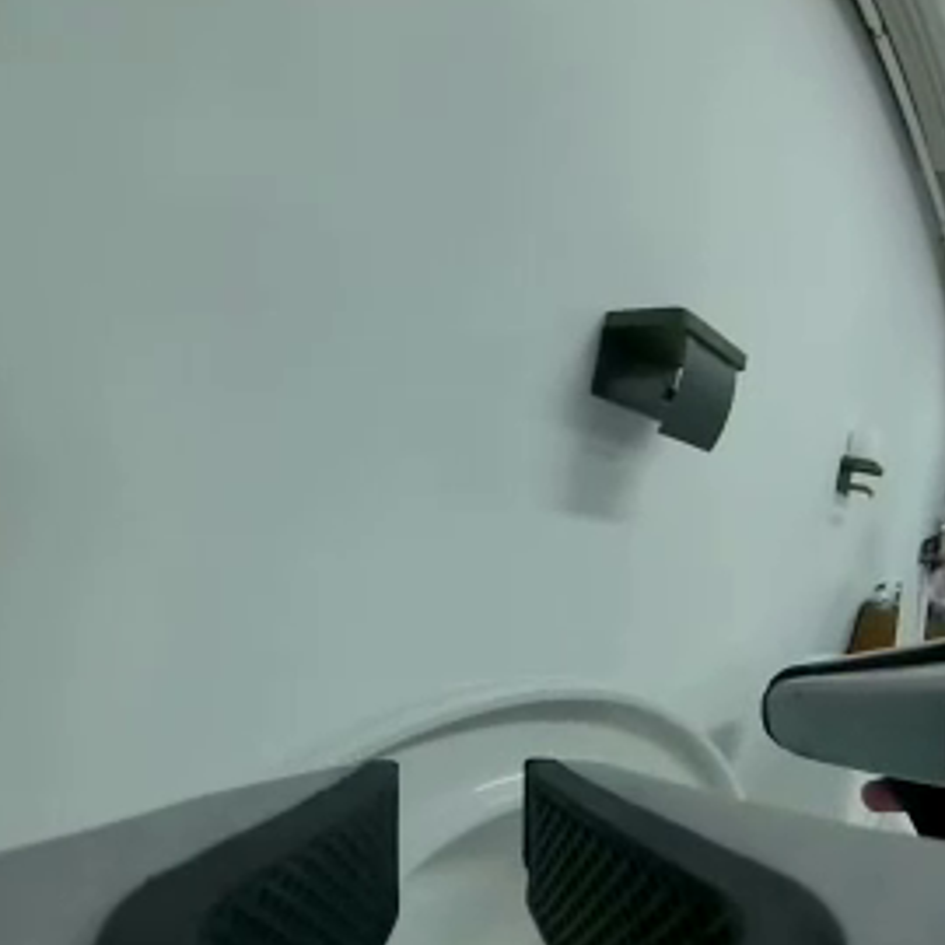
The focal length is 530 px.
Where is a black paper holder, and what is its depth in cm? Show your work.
Pixel: (666, 369)
Endpoints: (642, 415), (692, 315)
Size in pixels = sqrt((692 - 642)^2 + (415 - 315)^2) = 112 px
Real size ≈ 11.7 cm
Depth = focal length * real size / size in pixels = 530 * 11.7 / 112 = 55.4 cm
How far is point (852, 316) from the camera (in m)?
1.164
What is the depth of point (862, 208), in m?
1.155
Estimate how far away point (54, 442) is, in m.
0.291
